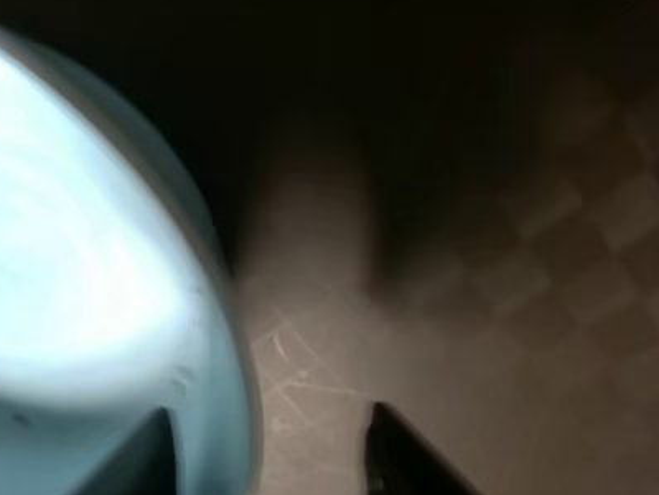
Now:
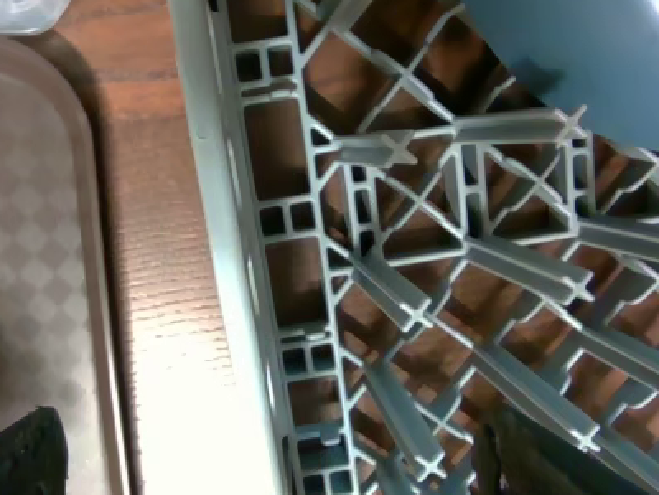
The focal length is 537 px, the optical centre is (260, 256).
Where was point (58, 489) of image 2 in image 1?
on the gripper
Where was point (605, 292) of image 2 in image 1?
out of view
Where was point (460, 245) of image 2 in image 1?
out of view
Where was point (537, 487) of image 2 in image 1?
on the gripper
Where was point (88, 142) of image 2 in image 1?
out of view
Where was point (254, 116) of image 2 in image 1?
out of view
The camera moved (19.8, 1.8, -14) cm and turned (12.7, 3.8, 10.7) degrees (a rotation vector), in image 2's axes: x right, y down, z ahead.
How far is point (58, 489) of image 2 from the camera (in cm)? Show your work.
Match in image 1: it moves with the camera, so can't triangulate
Estimated depth ≈ 9.3 cm
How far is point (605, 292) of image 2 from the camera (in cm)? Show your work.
Match in image 1: out of view, so can't triangulate
Estimated depth ≈ 25.6 cm
